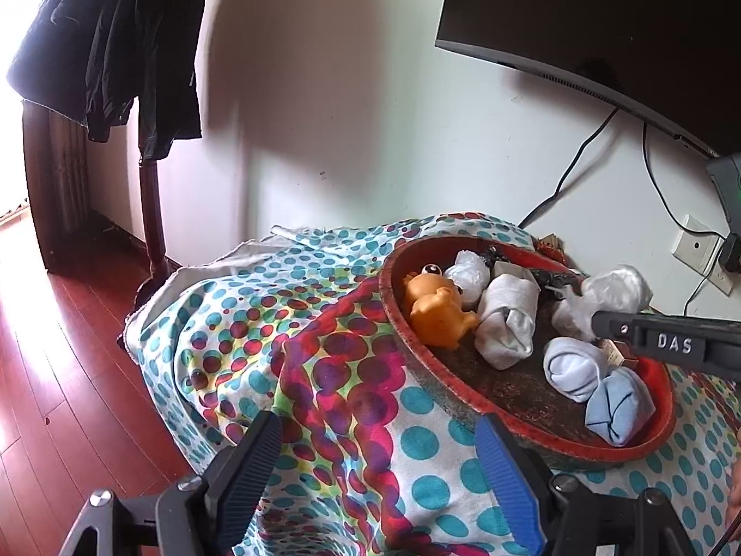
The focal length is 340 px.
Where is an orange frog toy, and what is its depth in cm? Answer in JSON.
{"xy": [432, 298], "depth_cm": 24.5}
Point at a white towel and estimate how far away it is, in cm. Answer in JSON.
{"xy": [508, 303], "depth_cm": 26.0}
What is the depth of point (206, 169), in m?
0.881
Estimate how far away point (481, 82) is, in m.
0.461
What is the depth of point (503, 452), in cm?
9.2
